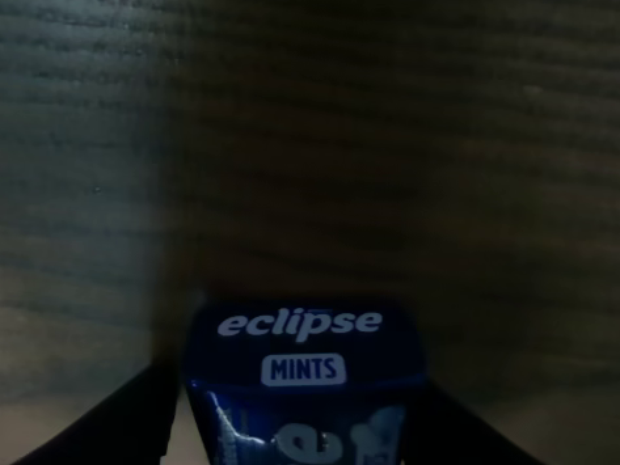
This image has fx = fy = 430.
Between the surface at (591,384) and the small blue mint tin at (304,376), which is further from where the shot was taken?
That would be the surface at (591,384).

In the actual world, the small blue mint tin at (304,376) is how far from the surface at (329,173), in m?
The distance is about 0.033 metres.

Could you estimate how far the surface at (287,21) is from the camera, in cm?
About 6.0 centimetres.

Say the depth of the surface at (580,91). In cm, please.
Around 6.8 centimetres.

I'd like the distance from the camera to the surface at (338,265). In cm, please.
8.0 centimetres.

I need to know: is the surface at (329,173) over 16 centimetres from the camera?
no

